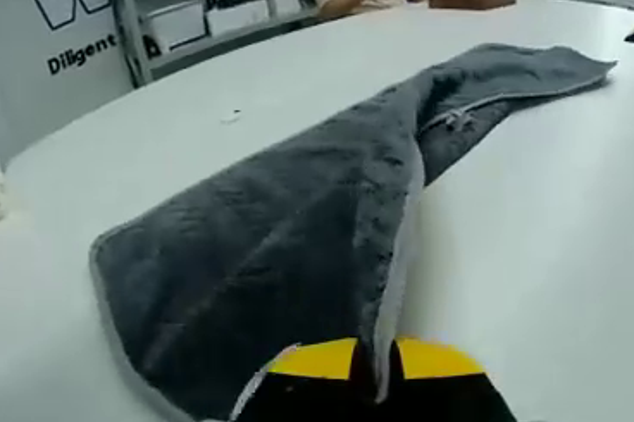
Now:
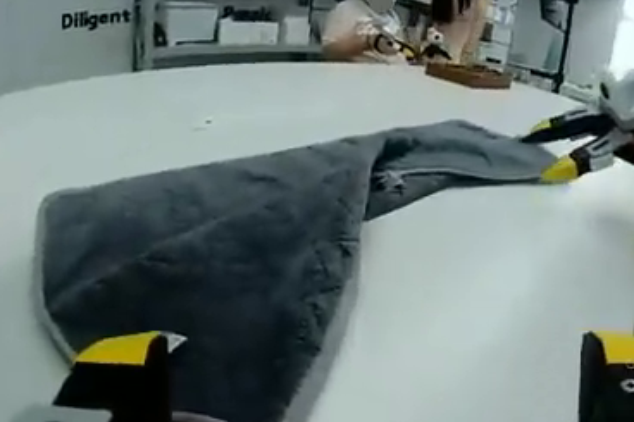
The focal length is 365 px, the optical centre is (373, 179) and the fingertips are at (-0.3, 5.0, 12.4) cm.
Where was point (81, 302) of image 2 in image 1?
[175, 350]
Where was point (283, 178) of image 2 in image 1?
[344, 145]
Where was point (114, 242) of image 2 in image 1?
[187, 267]
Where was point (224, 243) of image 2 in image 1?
[312, 232]
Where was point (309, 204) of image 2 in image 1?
[386, 165]
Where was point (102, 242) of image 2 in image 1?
[173, 271]
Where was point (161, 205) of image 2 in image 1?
[222, 211]
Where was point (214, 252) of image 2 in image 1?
[304, 244]
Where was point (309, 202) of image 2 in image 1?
[385, 163]
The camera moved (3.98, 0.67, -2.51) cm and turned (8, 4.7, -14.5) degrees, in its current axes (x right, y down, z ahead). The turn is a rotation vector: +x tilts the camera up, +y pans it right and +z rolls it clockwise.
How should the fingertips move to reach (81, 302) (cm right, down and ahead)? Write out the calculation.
In image 1: (175, 350)
Lens distortion: too large to triangulate
Depth by eye ≈ 16.7 cm
Right of the camera ≈ -18.6 cm
Down from the camera ≈ 7.8 cm
From the fingertips = (right, down, depth) - fingertips = (-18.6, 7.8, 16.7) - (-0.3, 5.0, 12.4) = (-18.3, 2.8, 4.3) cm
Between the fingers? no
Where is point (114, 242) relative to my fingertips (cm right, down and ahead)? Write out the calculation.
In image 1: (187, 267)
Lens distortion: too large to triangulate
Depth by eye ≈ 22.6 cm
Right of the camera ≈ -19.9 cm
Down from the camera ≈ 4.8 cm
From the fingertips = (right, down, depth) - fingertips = (-19.9, 4.8, 22.6) - (-0.3, 5.0, 12.4) = (-19.6, -0.2, 10.2) cm
Between the fingers? no
